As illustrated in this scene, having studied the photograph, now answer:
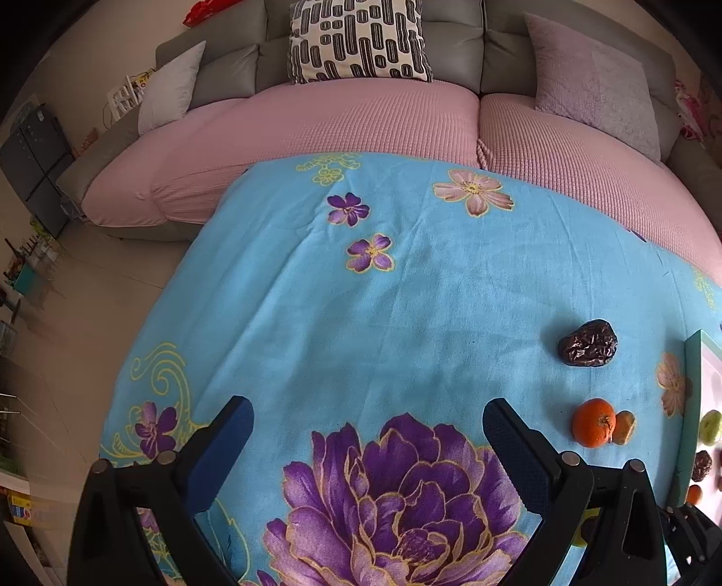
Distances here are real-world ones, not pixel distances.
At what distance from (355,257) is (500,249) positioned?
0.131m

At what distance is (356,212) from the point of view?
258 mm

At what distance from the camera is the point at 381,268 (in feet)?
0.736

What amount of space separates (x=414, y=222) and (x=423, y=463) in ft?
0.666

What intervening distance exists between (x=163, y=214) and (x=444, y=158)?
72.2 centimetres

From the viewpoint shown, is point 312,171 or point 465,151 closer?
point 312,171

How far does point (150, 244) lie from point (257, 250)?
121.6cm

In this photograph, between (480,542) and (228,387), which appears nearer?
(480,542)

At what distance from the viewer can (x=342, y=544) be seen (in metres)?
0.132

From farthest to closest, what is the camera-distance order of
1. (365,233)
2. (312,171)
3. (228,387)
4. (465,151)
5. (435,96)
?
(435,96) → (465,151) → (312,171) → (365,233) → (228,387)

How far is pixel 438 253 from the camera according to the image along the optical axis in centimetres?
22.8

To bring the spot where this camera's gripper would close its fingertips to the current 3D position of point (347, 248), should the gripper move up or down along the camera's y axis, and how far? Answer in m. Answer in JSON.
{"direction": "up", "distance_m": 0.095}

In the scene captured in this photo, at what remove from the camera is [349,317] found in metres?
0.207

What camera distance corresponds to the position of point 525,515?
127 millimetres

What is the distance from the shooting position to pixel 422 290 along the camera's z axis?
213 millimetres

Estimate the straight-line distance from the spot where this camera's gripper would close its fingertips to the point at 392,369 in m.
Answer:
0.059

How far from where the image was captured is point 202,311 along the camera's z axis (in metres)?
0.215

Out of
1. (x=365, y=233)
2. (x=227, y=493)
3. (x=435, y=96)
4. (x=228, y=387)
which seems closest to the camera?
(x=227, y=493)

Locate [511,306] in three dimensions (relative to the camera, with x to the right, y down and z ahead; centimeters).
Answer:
(11.7, -0.9, 20.1)

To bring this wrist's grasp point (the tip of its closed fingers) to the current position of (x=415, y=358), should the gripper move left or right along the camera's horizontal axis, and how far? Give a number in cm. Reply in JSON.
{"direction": "right", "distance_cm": 3.5}

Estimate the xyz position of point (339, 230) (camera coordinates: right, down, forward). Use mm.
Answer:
(-25, -81, 249)

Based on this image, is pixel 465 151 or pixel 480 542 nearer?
pixel 480 542

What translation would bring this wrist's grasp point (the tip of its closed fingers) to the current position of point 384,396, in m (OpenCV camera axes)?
(0.013, 0.017, 0.047)

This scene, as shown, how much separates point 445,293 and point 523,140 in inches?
14.84

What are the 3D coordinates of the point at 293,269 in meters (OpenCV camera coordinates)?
(-0.063, -0.041, 0.230)

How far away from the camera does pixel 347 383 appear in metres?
0.183

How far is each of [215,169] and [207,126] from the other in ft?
0.821
